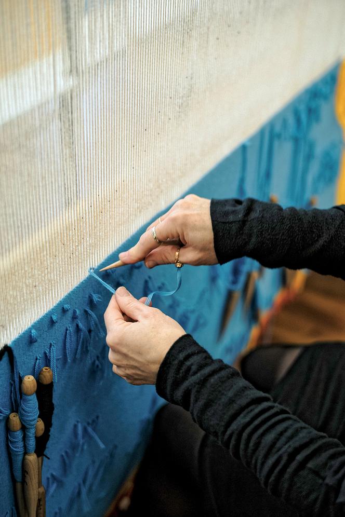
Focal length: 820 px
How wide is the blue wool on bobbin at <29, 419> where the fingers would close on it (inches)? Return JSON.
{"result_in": 0.7}
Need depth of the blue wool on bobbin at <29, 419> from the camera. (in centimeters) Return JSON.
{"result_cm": 93.5}
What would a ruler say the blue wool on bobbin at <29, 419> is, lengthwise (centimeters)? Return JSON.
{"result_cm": 6.5}
